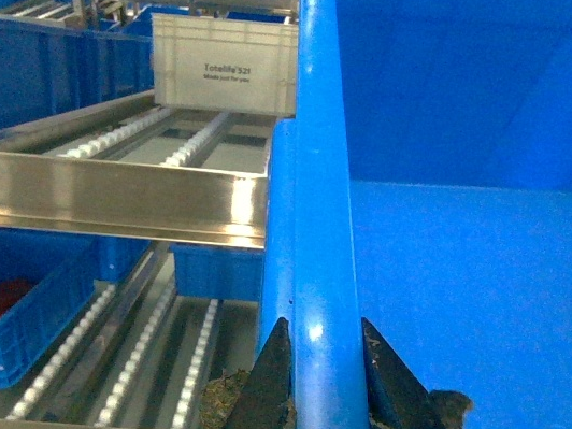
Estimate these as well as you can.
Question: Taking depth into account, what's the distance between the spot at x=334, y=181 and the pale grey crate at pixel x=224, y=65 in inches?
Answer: Around 41.2 in.

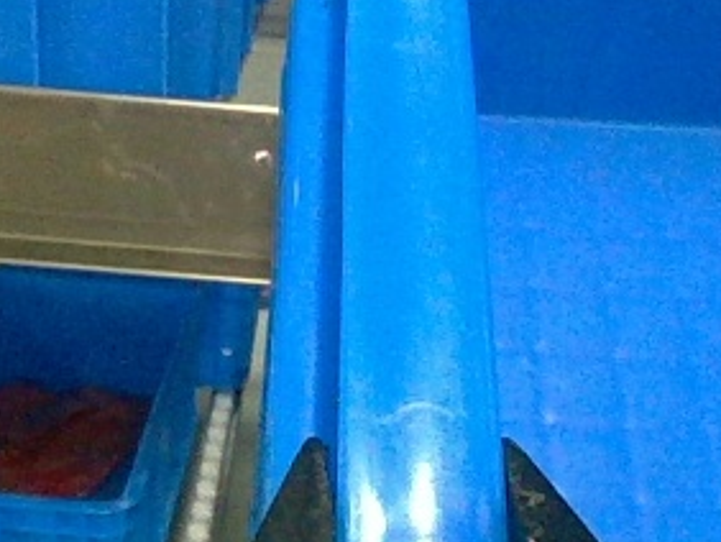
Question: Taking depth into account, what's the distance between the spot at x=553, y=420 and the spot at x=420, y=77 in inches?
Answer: Around 6.4 in.

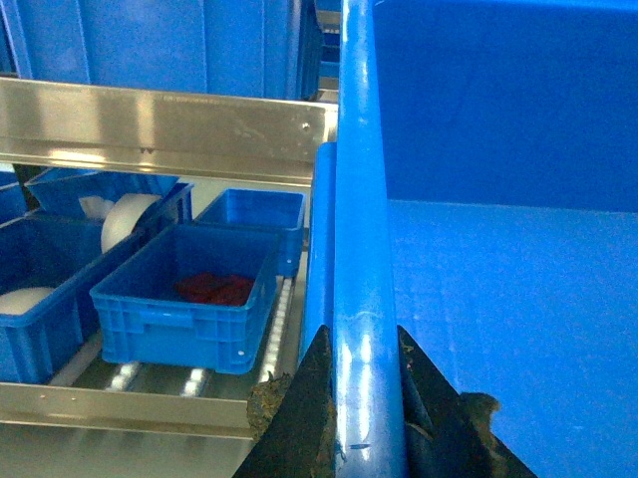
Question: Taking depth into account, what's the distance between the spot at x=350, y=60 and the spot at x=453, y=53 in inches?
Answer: Around 3.4 in.

